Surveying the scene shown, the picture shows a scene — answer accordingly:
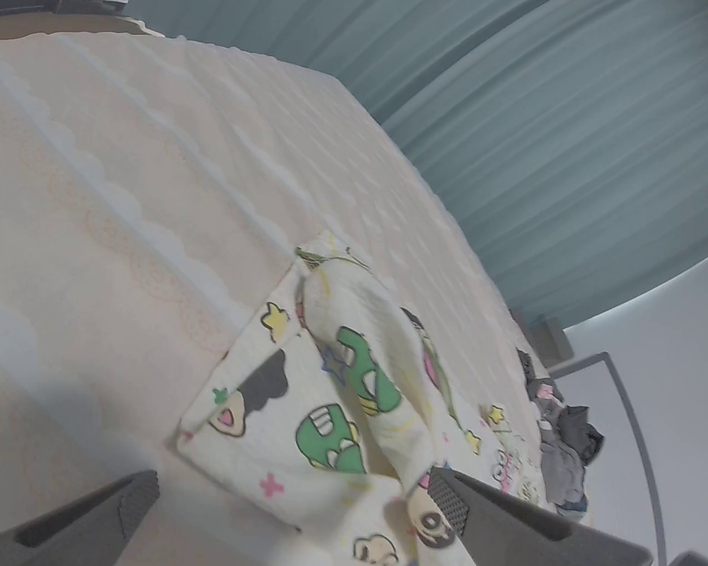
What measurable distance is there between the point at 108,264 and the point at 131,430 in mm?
66

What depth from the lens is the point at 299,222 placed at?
0.721 feet

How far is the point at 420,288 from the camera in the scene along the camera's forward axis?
36.4 centimetres

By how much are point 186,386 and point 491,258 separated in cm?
176.1

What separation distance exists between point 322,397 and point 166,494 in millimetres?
85

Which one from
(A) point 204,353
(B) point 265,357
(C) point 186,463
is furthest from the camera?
(B) point 265,357

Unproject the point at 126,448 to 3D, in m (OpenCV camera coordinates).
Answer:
(-0.068, 0.049, 0.059)

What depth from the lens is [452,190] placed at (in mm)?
1450

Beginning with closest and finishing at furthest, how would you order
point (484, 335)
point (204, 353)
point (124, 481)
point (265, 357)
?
point (124, 481)
point (204, 353)
point (265, 357)
point (484, 335)

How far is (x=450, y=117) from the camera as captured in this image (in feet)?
4.17

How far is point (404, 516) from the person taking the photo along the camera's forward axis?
0.398 ft

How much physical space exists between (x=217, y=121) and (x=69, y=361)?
226mm

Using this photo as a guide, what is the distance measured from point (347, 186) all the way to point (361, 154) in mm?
202

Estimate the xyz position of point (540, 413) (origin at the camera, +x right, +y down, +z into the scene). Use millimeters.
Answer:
(567, 352, 731)

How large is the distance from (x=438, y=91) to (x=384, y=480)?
151.8 cm

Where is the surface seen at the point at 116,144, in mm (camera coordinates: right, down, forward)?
(-125, -85, 119)

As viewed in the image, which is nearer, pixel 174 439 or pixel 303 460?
pixel 174 439

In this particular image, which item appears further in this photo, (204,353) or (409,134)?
(409,134)

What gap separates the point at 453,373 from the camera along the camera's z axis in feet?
1.05

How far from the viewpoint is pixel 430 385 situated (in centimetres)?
14.7

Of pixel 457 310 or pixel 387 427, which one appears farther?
pixel 457 310

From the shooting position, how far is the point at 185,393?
85mm

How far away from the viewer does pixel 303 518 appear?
0.08 meters
